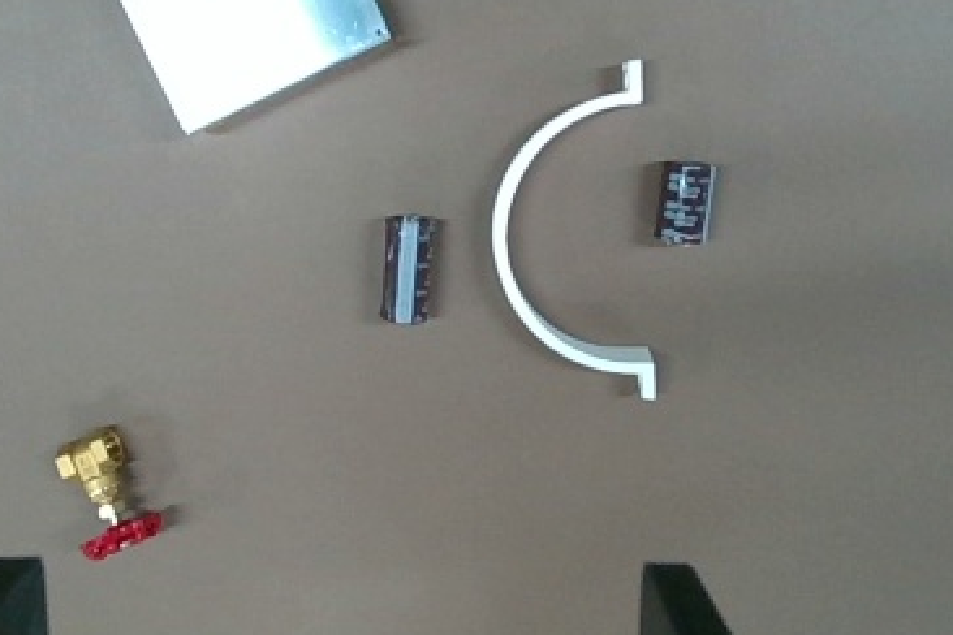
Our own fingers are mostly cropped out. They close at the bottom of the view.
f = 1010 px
**Tell me the distance from the viewpoint to the capacitors. Tell me briefly.**
23.2 in or so.

**How far left or right of the fingertips is the capacitors? Tell me briefly.**
About 0.5 in to the right.

